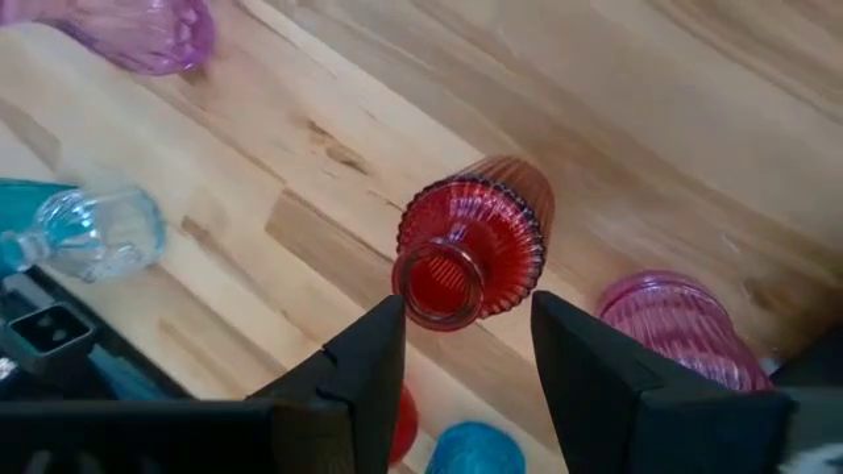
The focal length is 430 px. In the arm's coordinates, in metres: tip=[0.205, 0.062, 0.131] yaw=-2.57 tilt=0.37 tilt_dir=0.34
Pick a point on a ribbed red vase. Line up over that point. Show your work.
Ribbed red vase: pixel (478, 217)
Going straight down, the gripper lands at: (478, 298)
Gap right in the picture ≈ -0.006 m
Gap up in the picture ≈ 0.018 m
Picture right, in the arm's axes = (cos(yaw), sin(yaw)) = (cos(-2.57), sin(-2.57)) = (-0.841, -0.541)
Picture up, in the arm's axes = (-sin(yaw), cos(yaw)) = (0.541, -0.841)
Move = gap right · picture right + gap up · picture up = -0.006 · (-0.841, -0.541) + 0.018 · (0.541, -0.841) = (0.015, -0.012) m
Goal = tip + move = (0.205, 0.062) + (0.015, -0.012) = (0.220, 0.050) m
Length of the move = √(0.015² + (-0.012)²) = 0.019 m
Lined up to begin with (within 0.02 m)? 0.019 < 0.02, so yes
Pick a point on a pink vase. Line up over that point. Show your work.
Pink vase: pixel (656, 304)
Going straight down, the gripper lands at: (478, 298)
Gap right in the picture ≈ 0.060 m
Gap up in the picture ≈ -0.038 m
Picture right, in the arm's axes = (cos(yaw), sin(yaw)) = (cos(-2.57), sin(-2.57)) = (-0.841, -0.541)
Picture up, in the arm's axes = (-sin(yaw), cos(yaw)) = (0.541, -0.841)
Move = gap right · picture right + gap up · picture up = 0.060 · (-0.841, -0.541) + (-0.038) · (0.541, -0.841) = (-0.071, -0.001) m
Goal = tip + move = (0.205, 0.062) + (-0.071, -0.001) = (0.134, 0.061) m
Length of the move = √((-0.071)² + (-0.001)²) = 0.071 m
Lined up to begin with (within 0.02 m)? 0.071 ≥ 0.02, so no
